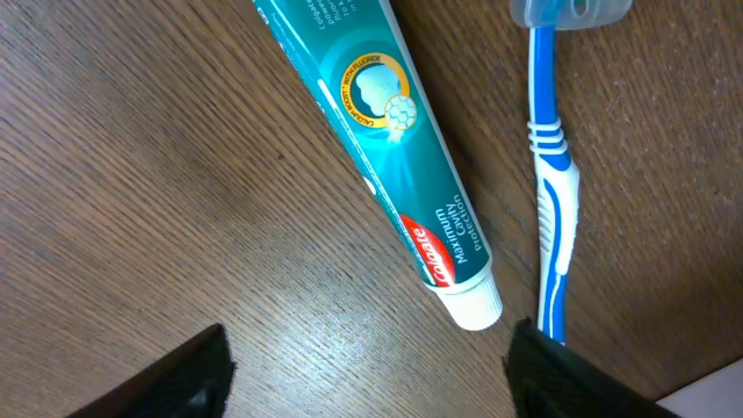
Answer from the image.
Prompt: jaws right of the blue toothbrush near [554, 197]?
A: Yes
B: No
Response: B

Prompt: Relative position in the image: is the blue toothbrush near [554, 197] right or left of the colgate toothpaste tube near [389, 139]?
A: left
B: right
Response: B

